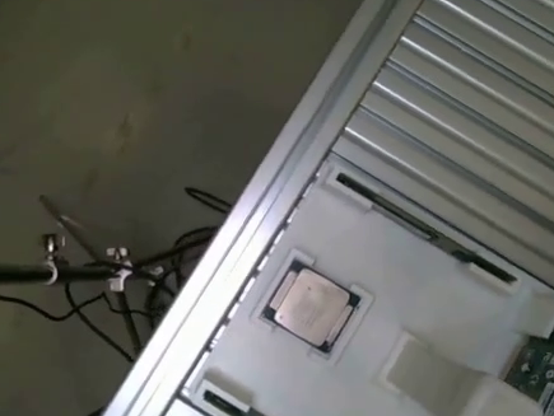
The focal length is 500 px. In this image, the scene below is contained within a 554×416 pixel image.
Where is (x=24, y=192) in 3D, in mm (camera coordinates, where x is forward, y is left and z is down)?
(1207, 626, -39)

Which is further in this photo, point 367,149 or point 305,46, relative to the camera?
point 305,46

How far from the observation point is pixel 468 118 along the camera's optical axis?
1.239ft

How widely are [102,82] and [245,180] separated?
0.441m

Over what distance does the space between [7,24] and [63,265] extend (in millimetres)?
1021

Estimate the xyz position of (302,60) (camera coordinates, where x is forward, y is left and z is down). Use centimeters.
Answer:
(127.0, -6.0, -36.0)

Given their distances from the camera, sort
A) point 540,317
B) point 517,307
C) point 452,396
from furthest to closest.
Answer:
1. point 517,307
2. point 540,317
3. point 452,396

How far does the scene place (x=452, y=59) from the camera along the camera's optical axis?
0.384 metres

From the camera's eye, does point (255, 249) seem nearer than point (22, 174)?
Yes

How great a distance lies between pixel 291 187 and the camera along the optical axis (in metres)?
0.363

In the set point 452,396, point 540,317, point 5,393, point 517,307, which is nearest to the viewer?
point 452,396

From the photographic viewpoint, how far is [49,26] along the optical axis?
128.3cm

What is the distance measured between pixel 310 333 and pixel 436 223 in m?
0.119

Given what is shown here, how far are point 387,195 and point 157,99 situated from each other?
3.271 ft

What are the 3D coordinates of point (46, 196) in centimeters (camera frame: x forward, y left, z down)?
(120.4, 56.9, -2.9)

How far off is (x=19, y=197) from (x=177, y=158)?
0.406 m

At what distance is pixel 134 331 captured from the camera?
0.902 metres

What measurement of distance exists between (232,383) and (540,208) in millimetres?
252

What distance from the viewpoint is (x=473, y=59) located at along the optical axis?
38.4 centimetres

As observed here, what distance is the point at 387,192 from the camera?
366 millimetres

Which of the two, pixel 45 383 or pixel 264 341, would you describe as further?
pixel 45 383

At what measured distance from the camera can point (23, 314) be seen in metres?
1.159

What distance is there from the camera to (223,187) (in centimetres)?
121.0
